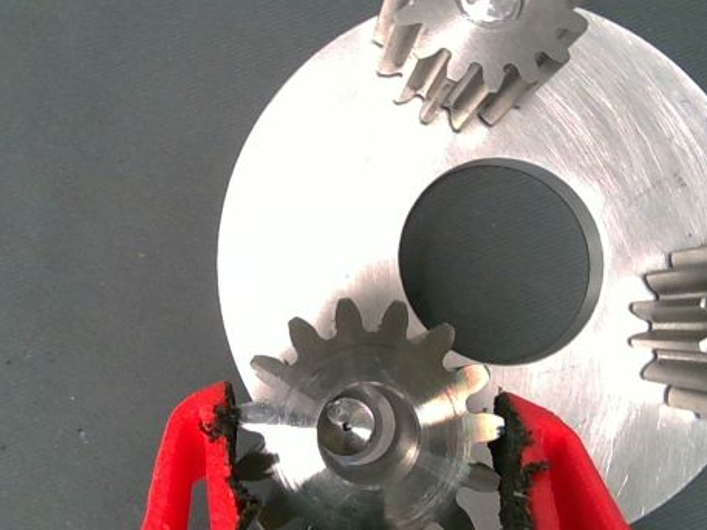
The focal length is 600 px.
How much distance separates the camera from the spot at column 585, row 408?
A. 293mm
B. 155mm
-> B. 155mm
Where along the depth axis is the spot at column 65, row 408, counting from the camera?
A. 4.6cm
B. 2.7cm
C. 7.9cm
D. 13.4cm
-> D. 13.4cm
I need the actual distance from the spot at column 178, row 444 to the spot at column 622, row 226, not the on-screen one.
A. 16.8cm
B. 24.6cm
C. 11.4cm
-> C. 11.4cm
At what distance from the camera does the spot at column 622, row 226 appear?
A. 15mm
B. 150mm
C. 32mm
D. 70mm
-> B. 150mm
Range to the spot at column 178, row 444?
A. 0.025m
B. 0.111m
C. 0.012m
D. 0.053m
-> B. 0.111m
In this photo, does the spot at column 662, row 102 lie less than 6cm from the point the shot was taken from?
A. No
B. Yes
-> A. No
